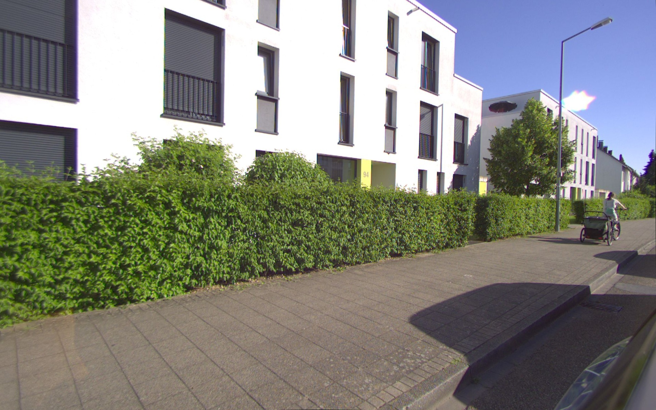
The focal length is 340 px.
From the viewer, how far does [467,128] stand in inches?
684

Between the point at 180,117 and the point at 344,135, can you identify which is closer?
the point at 180,117

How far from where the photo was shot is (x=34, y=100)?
620 cm

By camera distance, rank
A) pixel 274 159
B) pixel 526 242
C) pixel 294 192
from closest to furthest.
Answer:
pixel 294 192, pixel 274 159, pixel 526 242

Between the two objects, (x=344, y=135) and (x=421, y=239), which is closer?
(x=421, y=239)

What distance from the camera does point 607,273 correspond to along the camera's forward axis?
6759 mm

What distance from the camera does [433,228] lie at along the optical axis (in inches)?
332

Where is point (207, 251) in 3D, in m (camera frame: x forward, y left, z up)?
(4.72, 1.61, -0.67)

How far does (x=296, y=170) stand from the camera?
6954 millimetres

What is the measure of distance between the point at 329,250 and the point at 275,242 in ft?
4.07

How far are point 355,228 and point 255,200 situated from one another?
7.34ft

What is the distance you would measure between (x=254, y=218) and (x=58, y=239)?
7.85ft

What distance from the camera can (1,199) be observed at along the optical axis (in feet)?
10.8

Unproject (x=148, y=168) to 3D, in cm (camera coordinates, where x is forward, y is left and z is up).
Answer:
(441, 227, 41)

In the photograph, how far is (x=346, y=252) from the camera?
6625mm

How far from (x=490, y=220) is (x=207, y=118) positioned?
29.5 ft

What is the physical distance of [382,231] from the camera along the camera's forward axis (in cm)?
722

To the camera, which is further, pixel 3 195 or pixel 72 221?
pixel 72 221

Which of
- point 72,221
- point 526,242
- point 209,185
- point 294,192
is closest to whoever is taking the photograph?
point 72,221

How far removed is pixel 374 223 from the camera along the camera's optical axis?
6.99m

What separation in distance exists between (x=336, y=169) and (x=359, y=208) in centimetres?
659

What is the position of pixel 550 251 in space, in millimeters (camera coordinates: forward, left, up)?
(8862, -5936, -1275)

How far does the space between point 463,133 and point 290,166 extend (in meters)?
13.1
